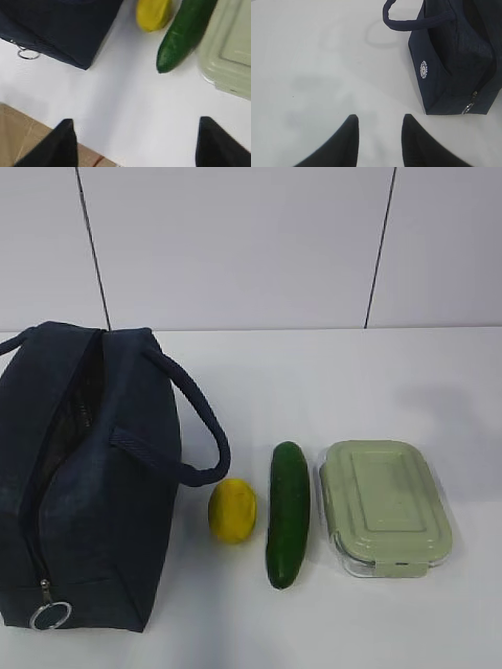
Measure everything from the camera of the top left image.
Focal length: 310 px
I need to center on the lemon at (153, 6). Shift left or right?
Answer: right
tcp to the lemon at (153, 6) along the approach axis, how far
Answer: about 29.9 centimetres
